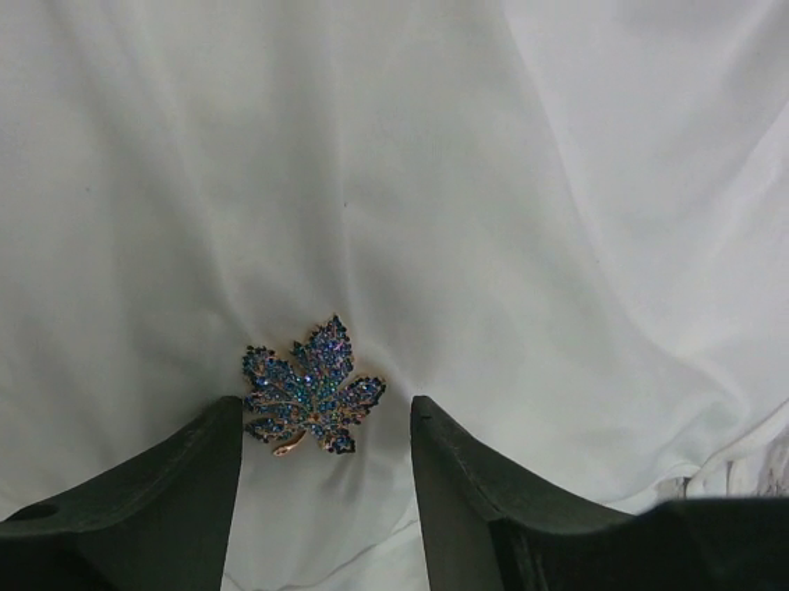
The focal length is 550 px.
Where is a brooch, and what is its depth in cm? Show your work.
Position in the image: (312, 389)
Endpoints: (251, 386), (385, 383)
Size in the image = sqrt((385 - 251)^2 + (386 - 383)^2) = 134 px
True size ≈ 3.9 cm
Distance from the camera = focal length * true size / size in the image = 550 * 3.9 / 134 = 16.0 cm
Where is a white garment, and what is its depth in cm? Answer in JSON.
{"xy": [357, 155], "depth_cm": 13.6}
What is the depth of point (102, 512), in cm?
7.5
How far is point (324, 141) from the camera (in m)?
0.132
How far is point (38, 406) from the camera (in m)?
0.139
